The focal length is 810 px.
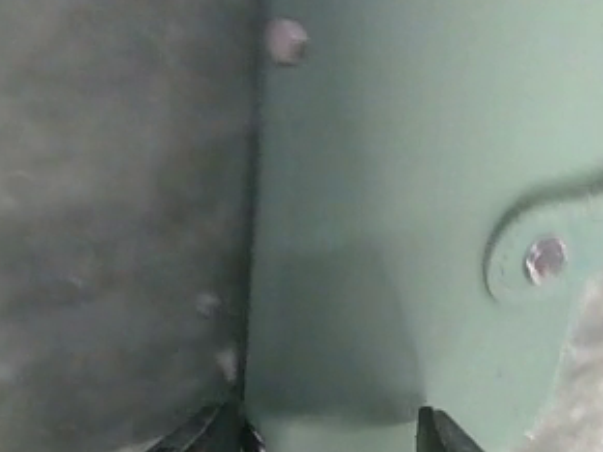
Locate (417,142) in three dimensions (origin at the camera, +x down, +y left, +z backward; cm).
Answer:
(-1.3, -1.8, -12.7)

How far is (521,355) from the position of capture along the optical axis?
6.25 inches

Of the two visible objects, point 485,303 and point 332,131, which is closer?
point 332,131

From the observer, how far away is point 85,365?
0.137 metres

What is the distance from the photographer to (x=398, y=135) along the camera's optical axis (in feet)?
0.411

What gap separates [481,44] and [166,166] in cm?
5.2

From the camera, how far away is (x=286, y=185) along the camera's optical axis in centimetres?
12.6

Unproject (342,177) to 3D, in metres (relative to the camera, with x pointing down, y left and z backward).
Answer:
(-0.007, -0.006, -0.125)

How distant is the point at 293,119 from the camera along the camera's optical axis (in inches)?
4.83

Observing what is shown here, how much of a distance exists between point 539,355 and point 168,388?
75 millimetres

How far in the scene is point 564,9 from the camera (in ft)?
0.430

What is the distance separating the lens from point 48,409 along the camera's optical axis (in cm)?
13.6

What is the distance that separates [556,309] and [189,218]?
76mm

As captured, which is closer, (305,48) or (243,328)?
(305,48)

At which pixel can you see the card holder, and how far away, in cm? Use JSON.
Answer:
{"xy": [454, 175], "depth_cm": 13.1}

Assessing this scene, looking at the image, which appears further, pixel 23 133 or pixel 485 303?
pixel 485 303

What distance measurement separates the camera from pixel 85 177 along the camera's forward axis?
12.4cm

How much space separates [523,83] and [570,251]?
0.038 m
